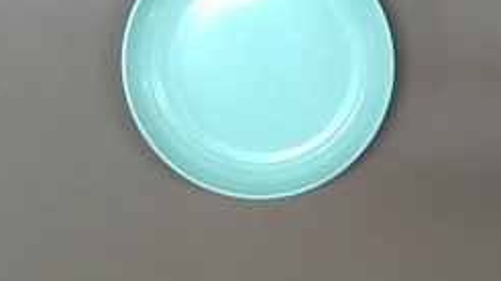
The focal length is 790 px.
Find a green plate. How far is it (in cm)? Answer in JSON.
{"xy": [257, 64], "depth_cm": 59.9}
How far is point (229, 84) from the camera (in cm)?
60.1
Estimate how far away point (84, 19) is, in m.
0.60
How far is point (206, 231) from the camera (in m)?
0.62
